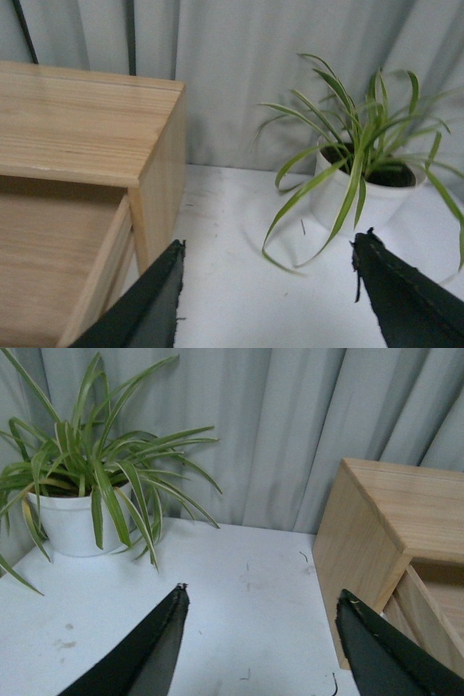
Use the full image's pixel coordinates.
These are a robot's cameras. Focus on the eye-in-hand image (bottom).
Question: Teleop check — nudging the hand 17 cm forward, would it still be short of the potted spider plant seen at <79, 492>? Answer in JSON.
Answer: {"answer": true}

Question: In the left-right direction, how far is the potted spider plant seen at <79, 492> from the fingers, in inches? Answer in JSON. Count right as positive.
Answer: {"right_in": -9.3}

